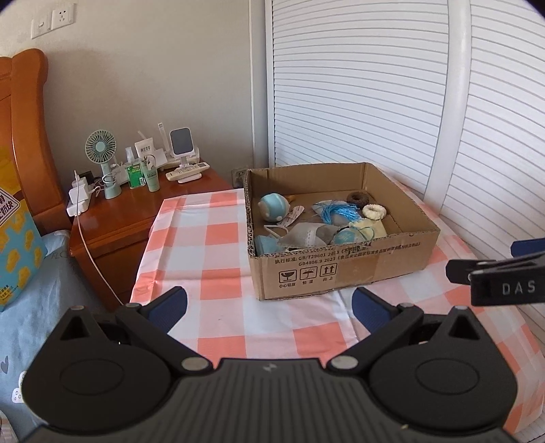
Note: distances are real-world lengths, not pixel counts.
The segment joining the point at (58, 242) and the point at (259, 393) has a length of 77.0 cm.
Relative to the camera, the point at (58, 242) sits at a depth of 53.4 cm.
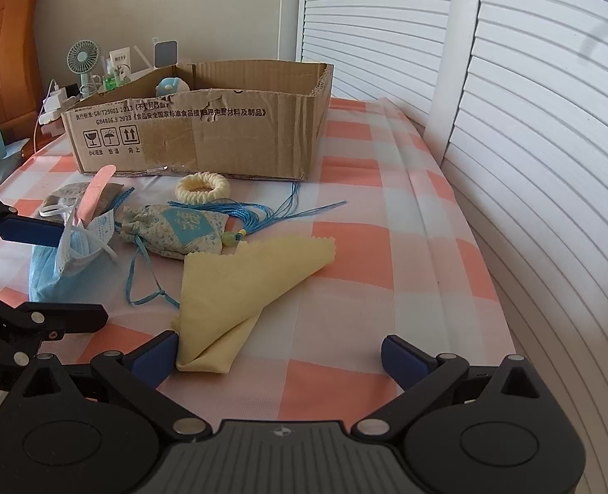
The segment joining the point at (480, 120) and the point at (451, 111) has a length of 5.3 cm.
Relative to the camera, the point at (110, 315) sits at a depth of 15.2 cm.
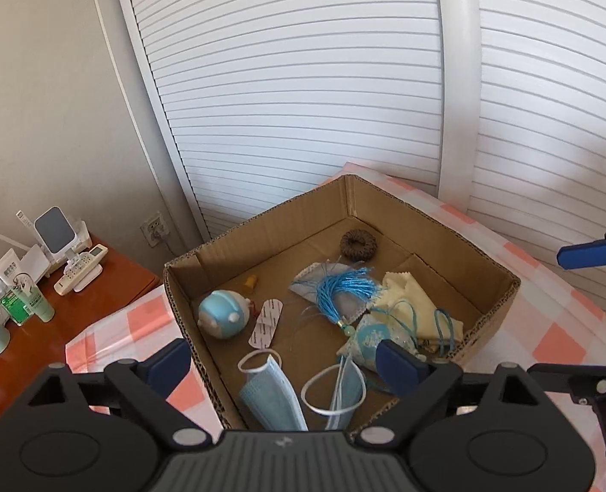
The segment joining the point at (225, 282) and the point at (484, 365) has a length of 29.6 cm.
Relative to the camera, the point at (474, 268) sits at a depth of 27.0 cm.
